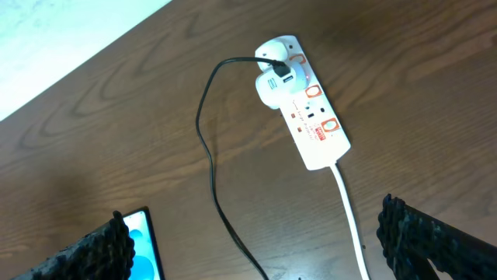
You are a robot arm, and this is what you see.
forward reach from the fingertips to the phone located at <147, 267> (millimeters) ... 231
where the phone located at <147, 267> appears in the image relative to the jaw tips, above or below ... below
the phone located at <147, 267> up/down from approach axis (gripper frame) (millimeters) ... 315 down
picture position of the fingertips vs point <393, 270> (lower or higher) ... higher
